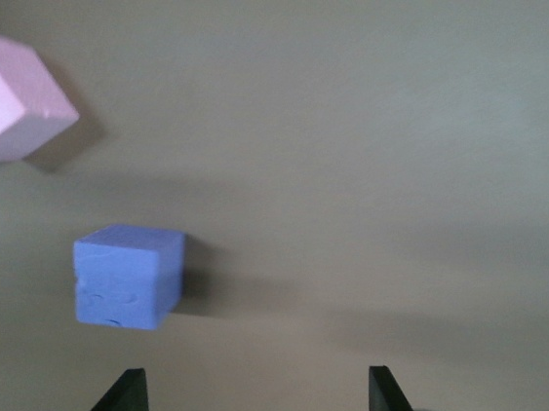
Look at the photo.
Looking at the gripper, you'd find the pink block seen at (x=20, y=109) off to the left in this shot.
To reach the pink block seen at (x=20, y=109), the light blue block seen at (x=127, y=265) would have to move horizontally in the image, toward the left.
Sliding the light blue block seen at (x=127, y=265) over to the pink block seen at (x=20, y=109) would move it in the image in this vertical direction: up.
